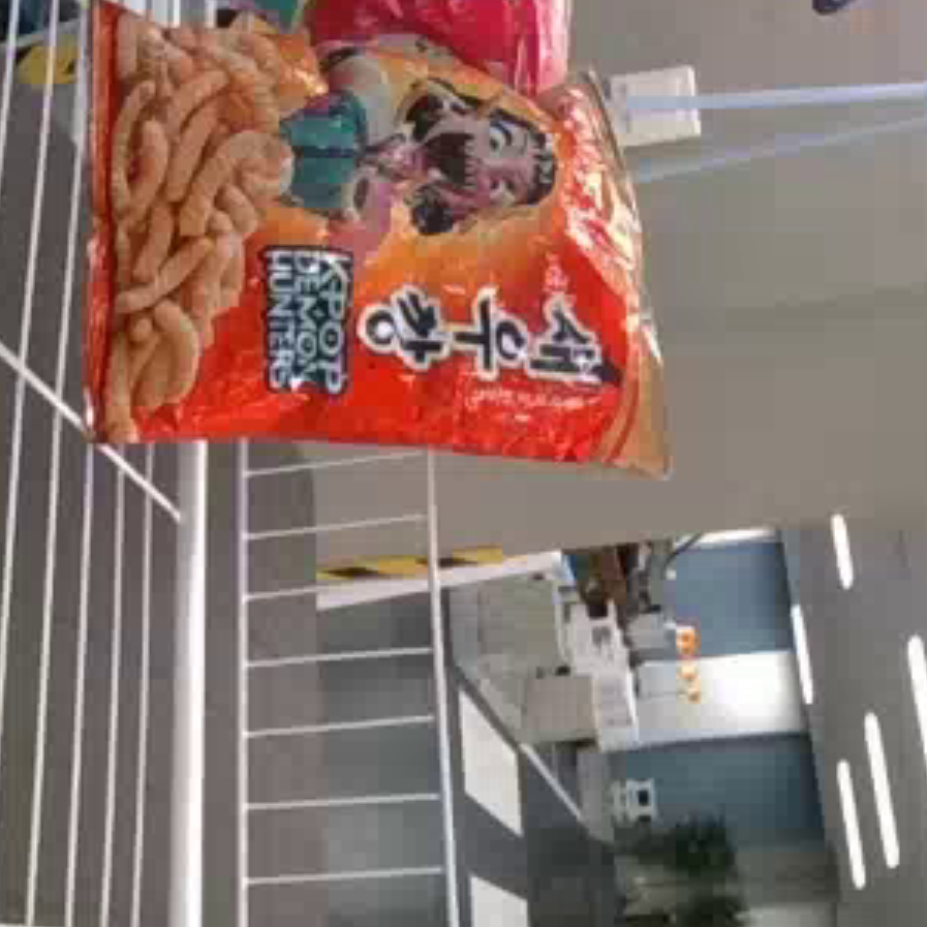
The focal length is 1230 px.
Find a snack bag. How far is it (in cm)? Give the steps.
Location: (370, 246)
Opposite edges: (93, 222), (641, 253)
Size in pixels = √((641 - 93)² + (253 - 222)²) = 549 px
True size ≈ 20.4 cm
Depth = focal length · true size / size in pixels = 1230 · 20.4 / 549 = 45.7 cm
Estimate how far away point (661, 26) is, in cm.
179.9
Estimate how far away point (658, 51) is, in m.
1.782
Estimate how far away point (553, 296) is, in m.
0.450
